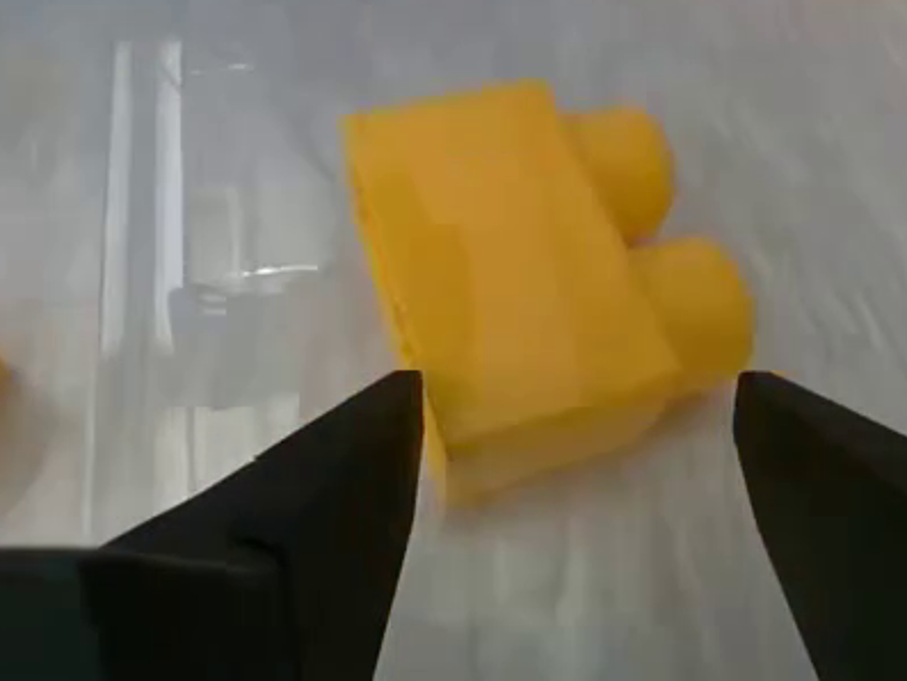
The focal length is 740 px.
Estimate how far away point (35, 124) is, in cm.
16.5
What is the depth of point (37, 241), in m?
0.150
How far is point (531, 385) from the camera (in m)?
0.111
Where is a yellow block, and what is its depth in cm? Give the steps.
Location: (499, 202)
Endpoints: (498, 88), (609, 448)
Span in the image = √((609 - 498)² + (448 - 88)²) = 377 px
Physical span ≈ 6.7 cm
Distance from the camera = focal length · physical span / span in the image = 740 · 6.7 / 377 = 13.2 cm
